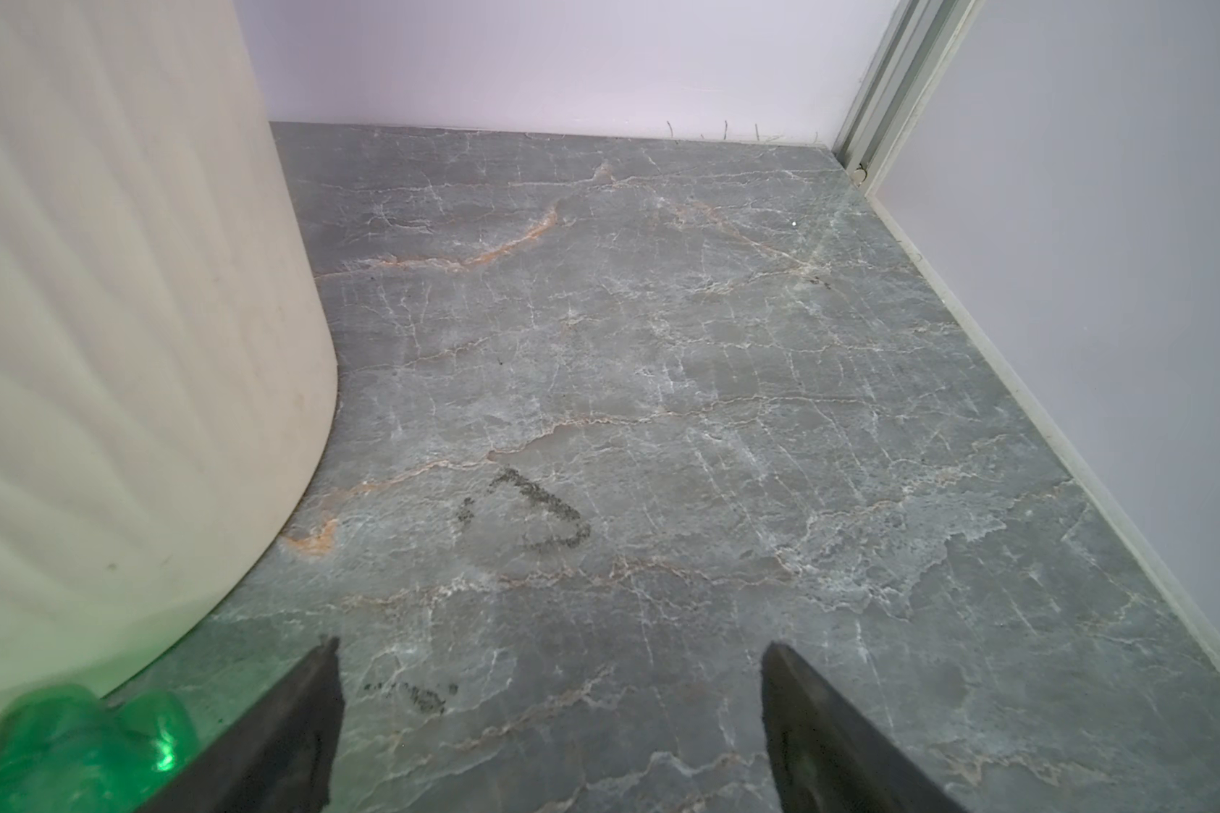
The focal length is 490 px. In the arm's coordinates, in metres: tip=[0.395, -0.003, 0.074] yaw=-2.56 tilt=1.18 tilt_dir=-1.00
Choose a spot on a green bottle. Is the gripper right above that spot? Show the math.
Green bottle: at (66, 765)
Spot straight below the gripper: (540, 731)
Offset right in the image ≈ -0.096 m
Offset up in the image ≈ -0.011 m
Image right, in the arm's axes = (cos(yaw), sin(yaw)) = (cos(-2.56), sin(-2.56)) = (-0.836, -0.549)
Image up, in the arm's axes = (-sin(yaw), cos(yaw)) = (0.549, -0.836)
Move = offset right × image right + offset up × image up = -0.096 × (-0.836, -0.549) + (-0.011) × (0.549, -0.836) = (0.074, 0.062) m
New position = tip + move = (0.395, -0.003) + (0.074, 0.062) = (0.469, 0.059) m
Distance to move = √(0.074² + 0.062²) = 0.097 m
Lined up (within 0.02 m)? 0.097 ≥ 0.02, so no
